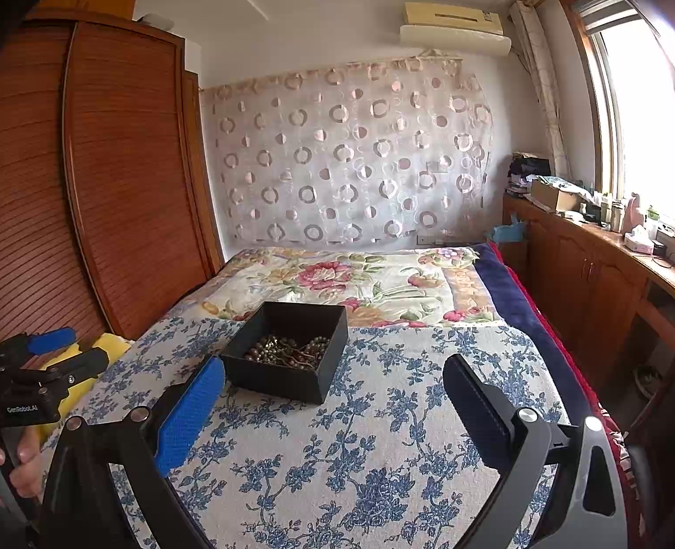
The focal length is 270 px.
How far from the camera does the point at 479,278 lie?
3.613ft

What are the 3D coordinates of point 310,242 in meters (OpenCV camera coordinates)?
(-0.228, -0.272, 2.293)

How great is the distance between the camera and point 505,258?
5.137ft

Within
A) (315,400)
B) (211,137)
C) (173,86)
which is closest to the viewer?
(315,400)

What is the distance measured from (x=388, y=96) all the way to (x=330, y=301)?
5.398 ft

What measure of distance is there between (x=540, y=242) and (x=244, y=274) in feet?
5.83

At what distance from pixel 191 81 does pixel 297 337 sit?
8.203ft

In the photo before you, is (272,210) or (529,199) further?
(272,210)

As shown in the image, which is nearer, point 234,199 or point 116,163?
point 116,163

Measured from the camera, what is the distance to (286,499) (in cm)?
17.6

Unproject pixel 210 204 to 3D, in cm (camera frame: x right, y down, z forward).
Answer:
(-114.3, -64.2, 220.9)

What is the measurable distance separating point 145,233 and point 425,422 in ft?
3.95

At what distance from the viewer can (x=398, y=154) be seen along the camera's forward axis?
1.89m

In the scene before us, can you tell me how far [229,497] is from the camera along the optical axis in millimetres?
173

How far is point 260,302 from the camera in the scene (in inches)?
43.22

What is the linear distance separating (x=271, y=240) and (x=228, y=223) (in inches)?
17.92

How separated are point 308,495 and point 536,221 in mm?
1896

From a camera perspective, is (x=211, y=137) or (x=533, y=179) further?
(x=211, y=137)

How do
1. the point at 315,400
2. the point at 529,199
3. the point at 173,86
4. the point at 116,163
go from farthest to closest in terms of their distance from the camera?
the point at 529,199
the point at 173,86
the point at 116,163
the point at 315,400

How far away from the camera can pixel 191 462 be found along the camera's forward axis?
0.20 metres

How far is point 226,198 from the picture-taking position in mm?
2217

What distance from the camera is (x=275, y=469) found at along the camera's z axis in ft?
0.68

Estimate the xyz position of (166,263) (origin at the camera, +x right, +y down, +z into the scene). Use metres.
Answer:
(-0.797, -0.055, 1.080)
